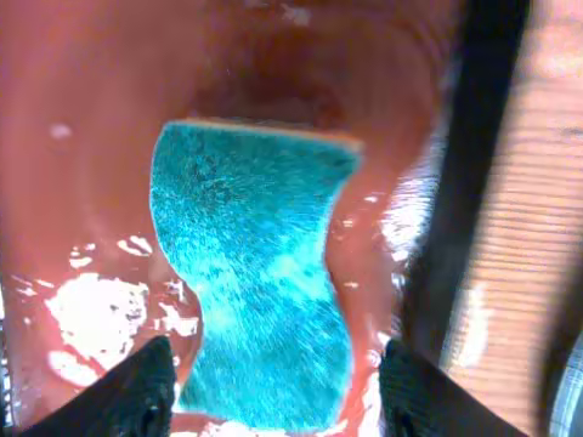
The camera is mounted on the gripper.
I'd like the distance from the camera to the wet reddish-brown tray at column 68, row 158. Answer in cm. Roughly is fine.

Estimated at 15 cm.

